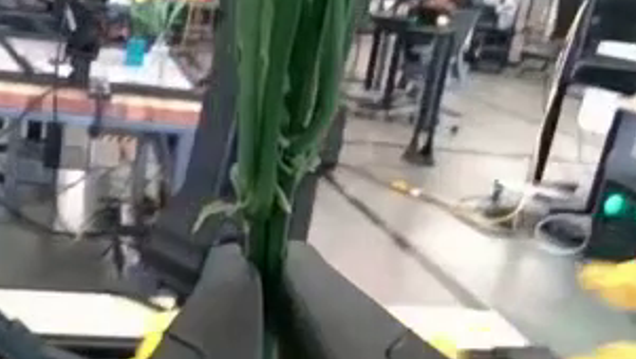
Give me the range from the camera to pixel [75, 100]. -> 65.7 inches
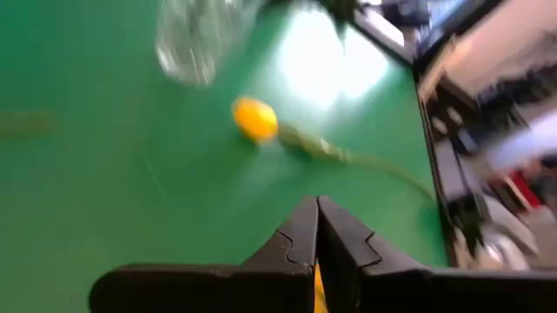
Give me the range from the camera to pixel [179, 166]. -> 9.9 inches
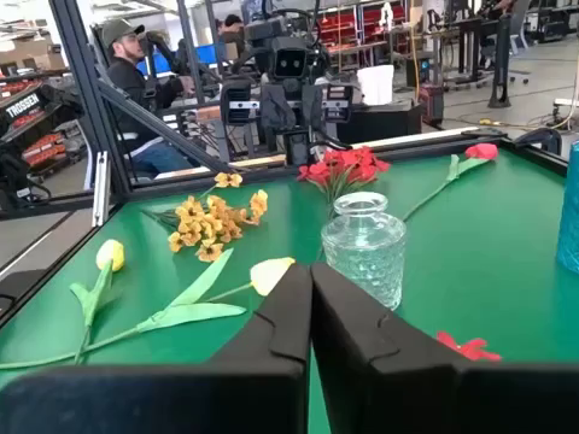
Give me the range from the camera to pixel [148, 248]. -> 21.4 inches
